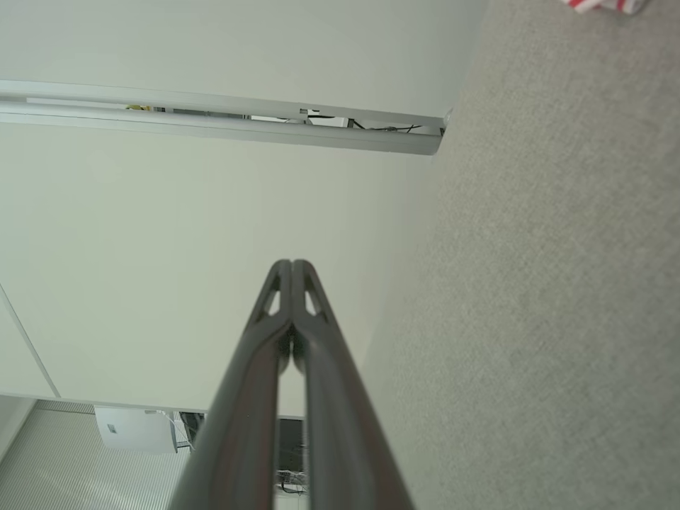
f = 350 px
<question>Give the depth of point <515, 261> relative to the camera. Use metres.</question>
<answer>approx. 0.224 meters</answer>
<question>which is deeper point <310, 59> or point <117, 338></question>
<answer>point <117, 338></answer>
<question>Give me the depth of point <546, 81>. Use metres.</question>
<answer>approx. 0.209 meters</answer>
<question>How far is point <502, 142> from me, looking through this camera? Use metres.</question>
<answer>approx. 0.248 meters</answer>
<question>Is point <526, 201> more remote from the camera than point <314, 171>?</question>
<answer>no</answer>
